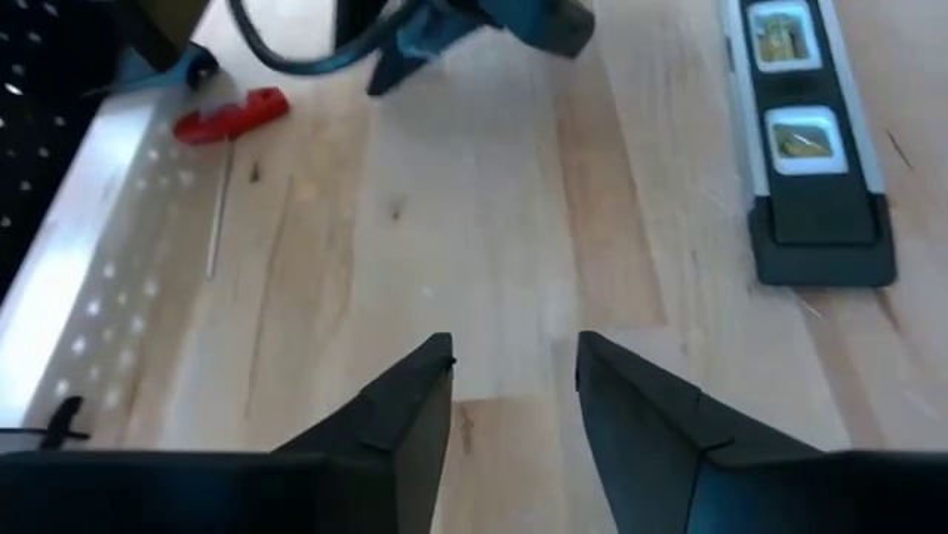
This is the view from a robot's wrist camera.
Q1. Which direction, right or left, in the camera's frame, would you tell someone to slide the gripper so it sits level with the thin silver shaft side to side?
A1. left

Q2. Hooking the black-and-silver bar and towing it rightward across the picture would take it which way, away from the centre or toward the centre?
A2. away from the centre

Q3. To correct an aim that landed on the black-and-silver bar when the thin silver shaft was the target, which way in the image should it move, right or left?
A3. left

